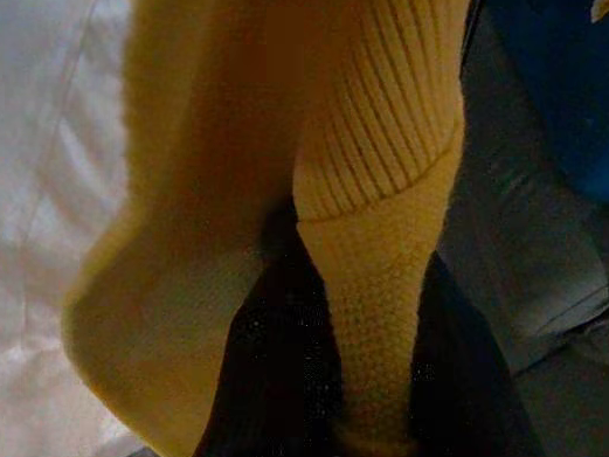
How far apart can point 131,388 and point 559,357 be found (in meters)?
0.565

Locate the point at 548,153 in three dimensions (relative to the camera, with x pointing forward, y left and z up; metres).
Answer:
(0.518, -0.270, 0.083)

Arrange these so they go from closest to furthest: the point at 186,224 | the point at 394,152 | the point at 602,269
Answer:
the point at 394,152 < the point at 186,224 < the point at 602,269

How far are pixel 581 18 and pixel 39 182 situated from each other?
508mm

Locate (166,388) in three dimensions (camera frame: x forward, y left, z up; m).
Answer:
(0.098, 0.028, -0.033)

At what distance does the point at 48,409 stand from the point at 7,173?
0.152 metres

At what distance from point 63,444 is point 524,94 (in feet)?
1.875

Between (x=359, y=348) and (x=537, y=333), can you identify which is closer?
(x=359, y=348)

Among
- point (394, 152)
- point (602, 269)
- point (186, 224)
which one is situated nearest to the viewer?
point (394, 152)

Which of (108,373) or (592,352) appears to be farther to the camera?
(592,352)

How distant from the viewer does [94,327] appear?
8.7 cm

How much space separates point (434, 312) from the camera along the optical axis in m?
0.061

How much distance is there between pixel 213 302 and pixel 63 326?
27 millimetres

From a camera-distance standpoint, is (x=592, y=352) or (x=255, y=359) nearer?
(x=255, y=359)

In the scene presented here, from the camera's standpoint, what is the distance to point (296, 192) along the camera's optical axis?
0.195ft

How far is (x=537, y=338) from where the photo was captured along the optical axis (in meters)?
0.522

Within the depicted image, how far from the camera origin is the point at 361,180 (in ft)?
0.180

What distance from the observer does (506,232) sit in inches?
22.73

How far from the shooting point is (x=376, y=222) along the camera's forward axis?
0.181 feet

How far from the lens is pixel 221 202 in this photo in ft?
0.271

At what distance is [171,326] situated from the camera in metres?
0.093

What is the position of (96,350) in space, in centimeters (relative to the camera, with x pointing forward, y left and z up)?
(8.9, 3.9, -2.3)

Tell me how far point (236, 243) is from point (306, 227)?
1.28 inches
